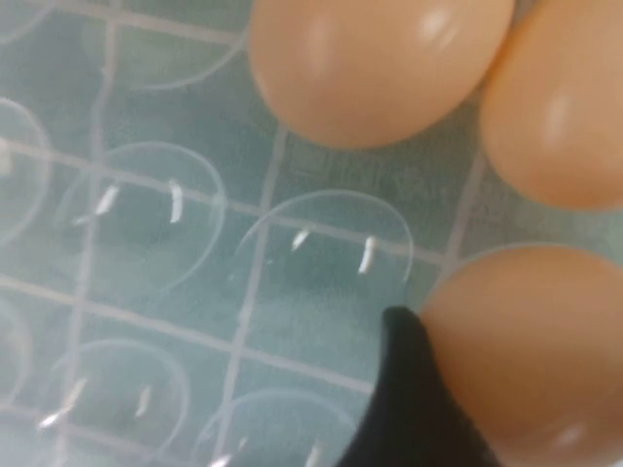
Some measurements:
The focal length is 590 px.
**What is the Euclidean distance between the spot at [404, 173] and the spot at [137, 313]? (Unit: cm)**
8.5

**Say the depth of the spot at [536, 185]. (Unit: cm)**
11.5

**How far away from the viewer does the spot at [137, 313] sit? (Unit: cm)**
17.0

